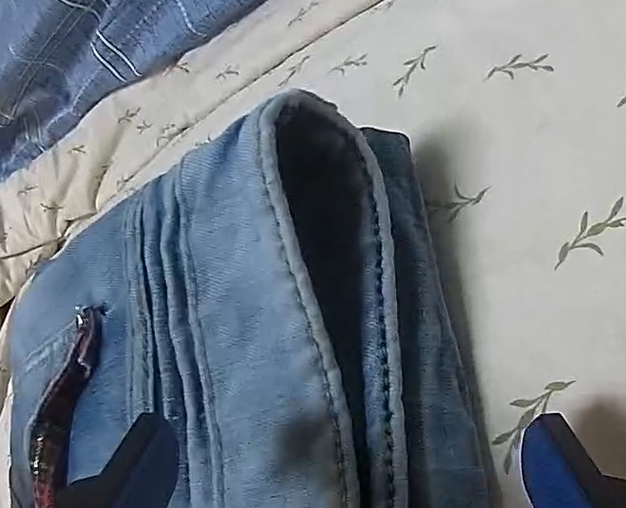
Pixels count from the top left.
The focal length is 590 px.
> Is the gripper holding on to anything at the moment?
Nothing that I can see
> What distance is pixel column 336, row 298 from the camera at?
0.151 m.
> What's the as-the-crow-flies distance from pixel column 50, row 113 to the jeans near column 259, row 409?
Just about 0.494 m.
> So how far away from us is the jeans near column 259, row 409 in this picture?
Maybe 0.145 m.
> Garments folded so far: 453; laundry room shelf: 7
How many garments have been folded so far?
So far, 453 garments have been folded.
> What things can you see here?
I can see a folded blue denim garment, cream bedding with a leafy sprig print, some blue fabric with pale lines, and the two gripper tips.
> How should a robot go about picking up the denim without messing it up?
Grip it gently through all the folded layers and lift it slowly so that it stays folded.
